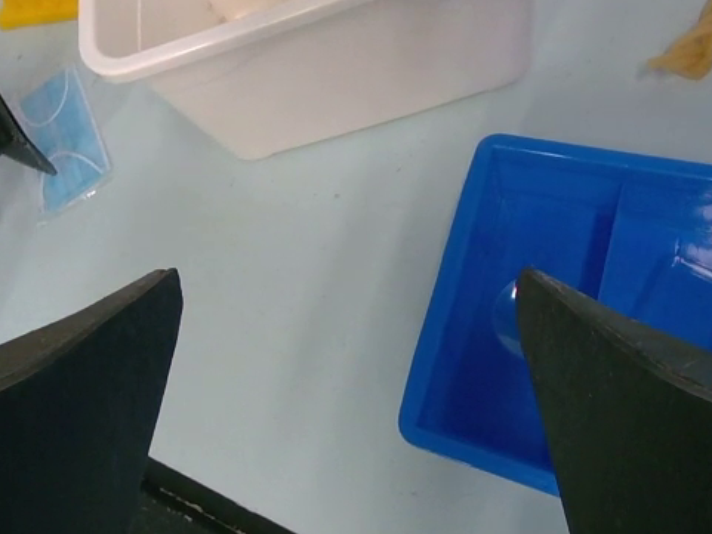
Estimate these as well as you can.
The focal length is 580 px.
Which way should someone move the blue divided tray seen at (700, 250) so it appears centred left-to-right in the photo, with the camera unchanged? Answer in JSON.

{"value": "left"}

fingertips short of the blue divided tray seen at (700, 250) after moving the gripper 0.3 m forward? Answer in JSON.

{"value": false}

